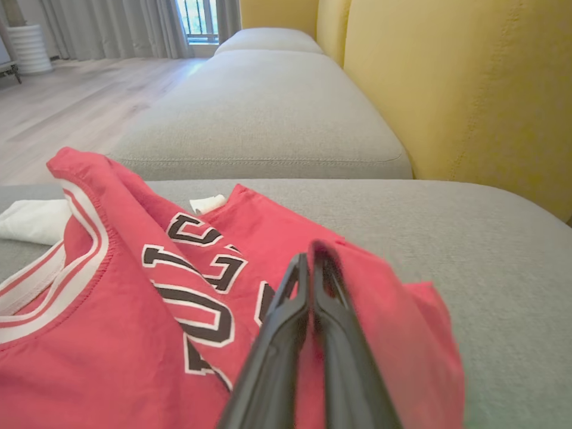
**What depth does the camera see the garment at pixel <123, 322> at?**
16.5 centimetres.

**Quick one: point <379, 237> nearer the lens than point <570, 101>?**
Yep.

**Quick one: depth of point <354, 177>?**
52.2 centimetres.

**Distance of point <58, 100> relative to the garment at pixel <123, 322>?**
238.1 centimetres.

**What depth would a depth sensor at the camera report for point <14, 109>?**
184.9 centimetres.

